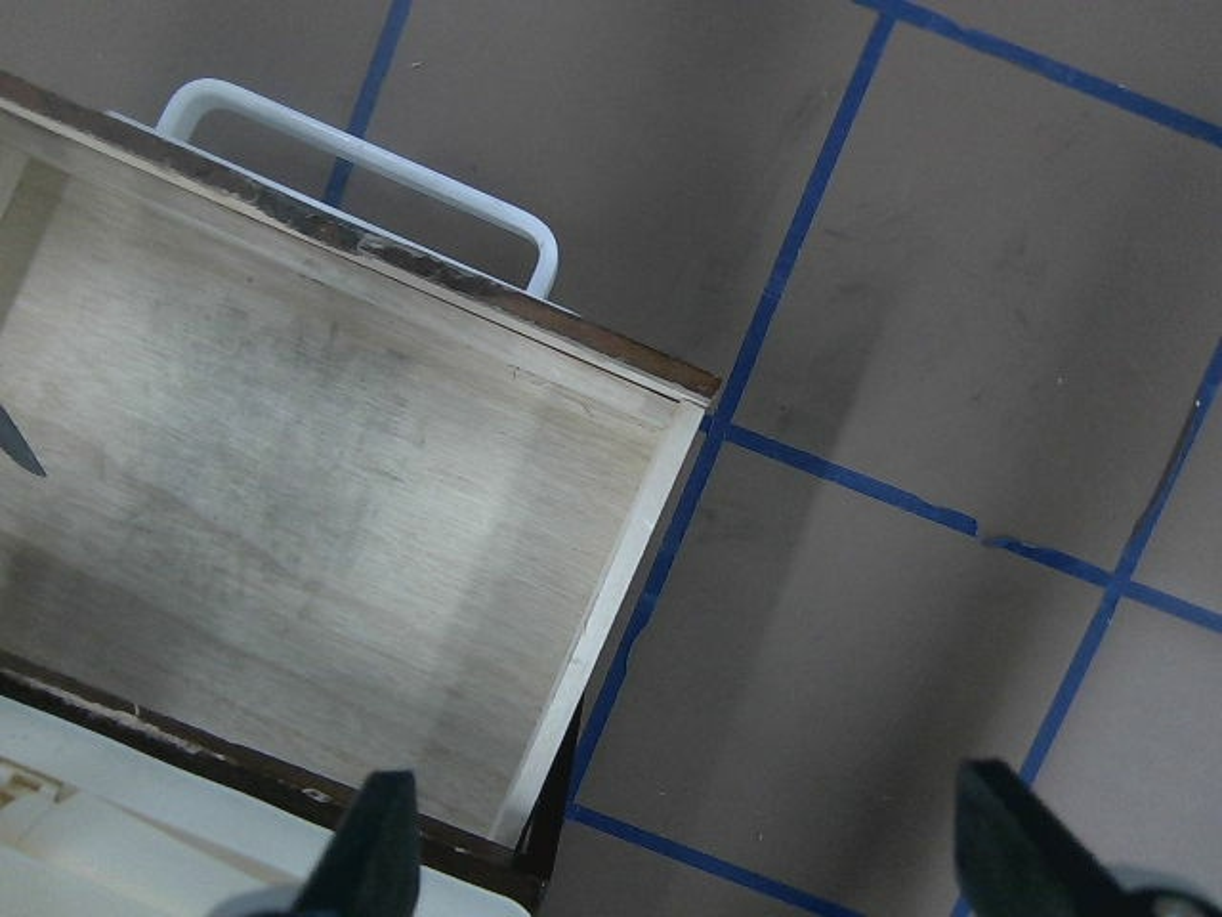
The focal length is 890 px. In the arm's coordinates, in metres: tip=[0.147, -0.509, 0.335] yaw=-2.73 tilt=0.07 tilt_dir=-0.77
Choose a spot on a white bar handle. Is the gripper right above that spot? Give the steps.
White bar handle: pixel (201, 96)
Where the gripper would land: (657, 538)
Offset right in the picture ≈ -0.176 m
Offset up in the picture ≈ 0.197 m
Picture right, in the arm's axes = (cos(yaw), sin(yaw)) = (cos(-2.73), sin(-2.73)) = (-0.916, -0.400)
Picture up, in the arm's axes = (-sin(yaw), cos(yaw)) = (0.400, -0.916)
Move = offset right × picture right + offset up × picture up = -0.176 × (-0.916, -0.400) + 0.197 × (0.400, -0.916) = (0.240, -0.110) m
Goal = tip + move = (0.147, -0.509) + (0.240, -0.110) = (0.387, -0.619) m
Distance to move = √(0.240² + (-0.110)²) = 0.264 m
Lined up (within 0.02 m)? 0.264 ≥ 0.02, so no
